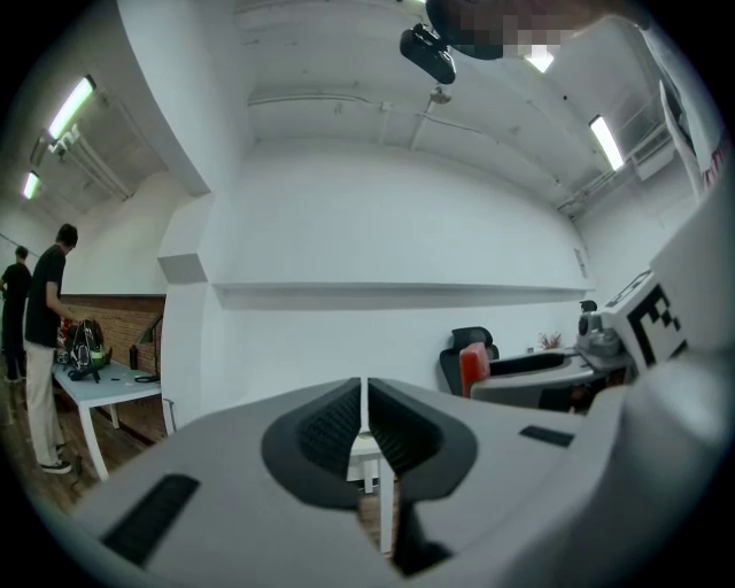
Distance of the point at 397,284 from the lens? About 1.13 meters
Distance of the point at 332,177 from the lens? About 1.25 meters
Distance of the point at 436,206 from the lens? About 1.35 meters
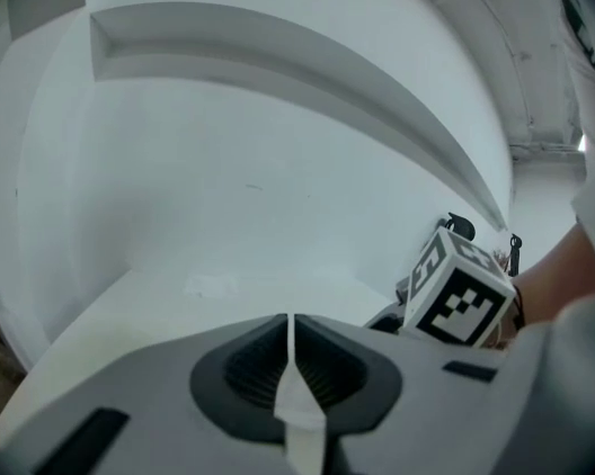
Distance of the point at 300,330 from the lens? About 0.10 meters
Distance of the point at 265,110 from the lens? About 0.41 meters
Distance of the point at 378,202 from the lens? About 0.64 meters
